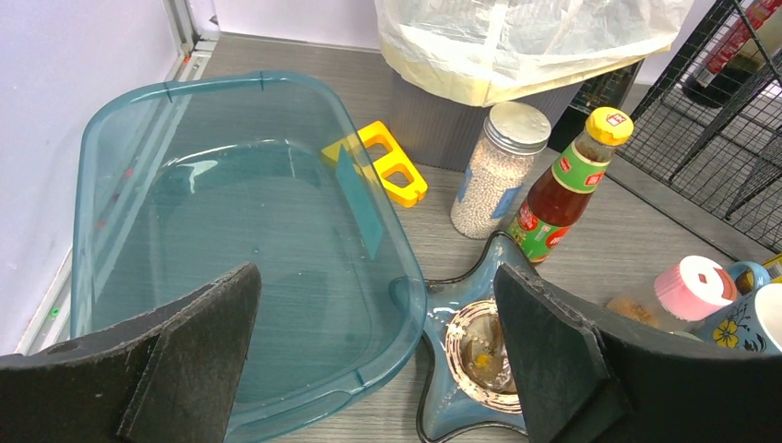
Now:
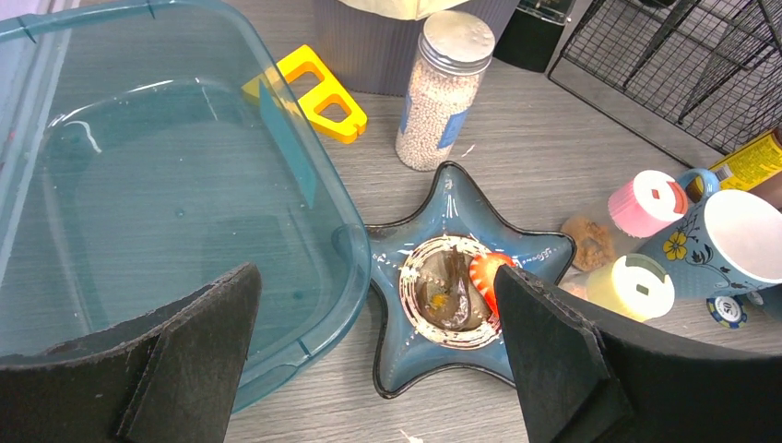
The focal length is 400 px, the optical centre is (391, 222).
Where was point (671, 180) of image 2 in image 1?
[719, 267]
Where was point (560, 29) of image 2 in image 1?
hidden
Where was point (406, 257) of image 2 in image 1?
[453, 314]
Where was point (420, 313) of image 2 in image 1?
[464, 370]
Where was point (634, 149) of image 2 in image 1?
[681, 240]
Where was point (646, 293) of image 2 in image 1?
hidden
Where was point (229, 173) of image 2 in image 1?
[301, 221]
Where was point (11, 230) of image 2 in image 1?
[118, 247]
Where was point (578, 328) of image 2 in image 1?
on the gripper
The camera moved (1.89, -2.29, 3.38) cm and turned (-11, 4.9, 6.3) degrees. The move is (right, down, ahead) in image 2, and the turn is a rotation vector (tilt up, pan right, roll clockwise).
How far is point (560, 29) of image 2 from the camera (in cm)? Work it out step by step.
Same point in image 1: hidden, so can't triangulate
Estimated depth ≈ 46.3 cm
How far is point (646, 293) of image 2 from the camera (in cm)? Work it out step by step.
Same point in image 1: hidden, so can't triangulate
Estimated depth ≈ 27.6 cm
